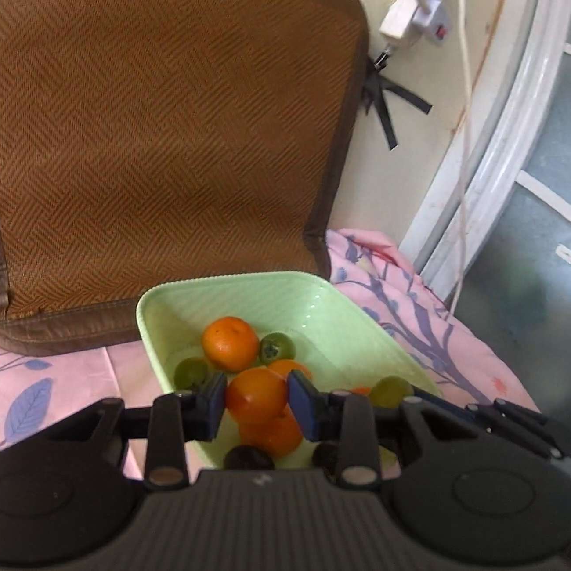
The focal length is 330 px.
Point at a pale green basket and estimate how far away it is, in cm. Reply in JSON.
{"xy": [345, 352], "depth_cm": 26.1}
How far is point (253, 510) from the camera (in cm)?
5.0
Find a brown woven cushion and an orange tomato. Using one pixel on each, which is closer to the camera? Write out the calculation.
Brown woven cushion: at (133, 145), depth ≈ 21.8 cm
Orange tomato: at (258, 395), depth ≈ 13.5 cm
Compare the depths: 13.5 < 21.8
Answer: orange tomato
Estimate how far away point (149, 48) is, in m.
0.171
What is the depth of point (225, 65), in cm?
20.7
